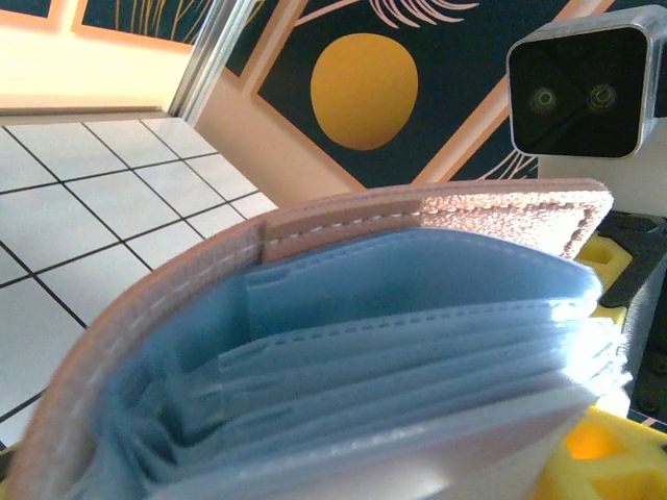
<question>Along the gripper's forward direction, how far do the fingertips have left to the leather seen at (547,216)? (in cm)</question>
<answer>0.8 cm</answer>
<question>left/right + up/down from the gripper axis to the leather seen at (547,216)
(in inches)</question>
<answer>1.6 in to the right, 1.7 in up</answer>
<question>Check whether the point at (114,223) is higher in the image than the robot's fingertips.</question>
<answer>yes</answer>
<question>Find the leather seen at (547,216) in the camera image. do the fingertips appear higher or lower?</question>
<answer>lower</answer>
